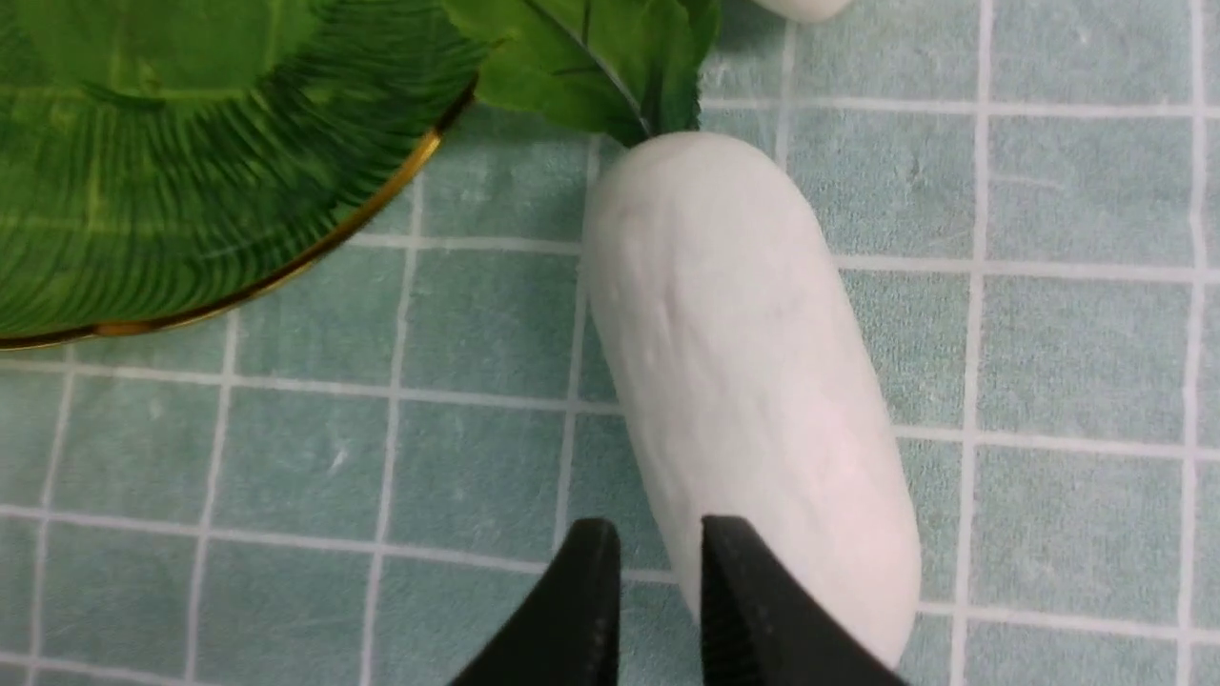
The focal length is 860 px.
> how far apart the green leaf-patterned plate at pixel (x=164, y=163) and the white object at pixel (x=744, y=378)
7.1 in
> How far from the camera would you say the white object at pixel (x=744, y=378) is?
6.4 in
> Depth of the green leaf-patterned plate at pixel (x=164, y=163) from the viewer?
9.5 in
